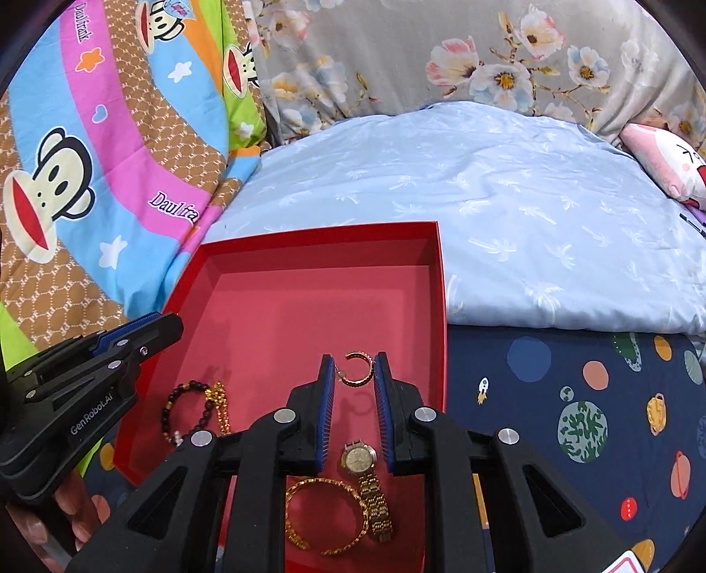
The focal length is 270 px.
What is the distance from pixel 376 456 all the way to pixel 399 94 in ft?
3.16

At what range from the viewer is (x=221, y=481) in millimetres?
60

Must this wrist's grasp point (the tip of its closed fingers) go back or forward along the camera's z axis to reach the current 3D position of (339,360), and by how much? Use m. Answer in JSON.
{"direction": "forward", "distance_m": 0.071}

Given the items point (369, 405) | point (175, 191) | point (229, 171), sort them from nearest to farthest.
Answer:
1. point (369, 405)
2. point (175, 191)
3. point (229, 171)

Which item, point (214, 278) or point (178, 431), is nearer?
point (178, 431)

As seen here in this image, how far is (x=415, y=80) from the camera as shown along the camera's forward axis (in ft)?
2.16

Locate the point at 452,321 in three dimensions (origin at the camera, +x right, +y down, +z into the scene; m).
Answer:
(0.082, 0.020, 0.219)

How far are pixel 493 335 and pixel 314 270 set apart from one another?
173 millimetres

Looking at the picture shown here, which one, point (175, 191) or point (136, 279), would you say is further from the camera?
point (175, 191)

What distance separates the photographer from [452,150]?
0.50 m

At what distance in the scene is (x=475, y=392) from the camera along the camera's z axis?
18.1 cm

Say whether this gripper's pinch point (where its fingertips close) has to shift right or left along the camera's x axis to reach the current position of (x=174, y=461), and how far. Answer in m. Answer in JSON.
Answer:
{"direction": "left", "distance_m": 0.051}

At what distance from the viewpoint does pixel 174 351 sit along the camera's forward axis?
0.22 metres

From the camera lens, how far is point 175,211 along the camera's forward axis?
1.224 feet

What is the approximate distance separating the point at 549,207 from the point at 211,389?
1.462 ft

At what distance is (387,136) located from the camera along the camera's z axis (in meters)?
0.64

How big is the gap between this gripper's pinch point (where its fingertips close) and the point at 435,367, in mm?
67

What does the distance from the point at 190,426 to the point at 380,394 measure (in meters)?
0.19

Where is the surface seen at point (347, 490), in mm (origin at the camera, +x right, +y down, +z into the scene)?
(-4, 120, 138)

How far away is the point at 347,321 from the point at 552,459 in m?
0.19

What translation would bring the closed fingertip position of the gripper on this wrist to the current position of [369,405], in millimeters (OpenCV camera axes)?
(9, 37, 46)

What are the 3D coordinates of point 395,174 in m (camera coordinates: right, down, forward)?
(0.066, -0.201, 0.416)

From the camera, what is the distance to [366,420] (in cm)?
16.9

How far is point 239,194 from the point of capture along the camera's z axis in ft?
1.62

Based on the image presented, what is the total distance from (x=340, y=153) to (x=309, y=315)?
489 mm

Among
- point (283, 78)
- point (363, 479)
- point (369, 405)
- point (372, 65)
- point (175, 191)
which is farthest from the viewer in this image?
point (283, 78)

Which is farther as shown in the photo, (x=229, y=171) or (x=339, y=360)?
(x=229, y=171)
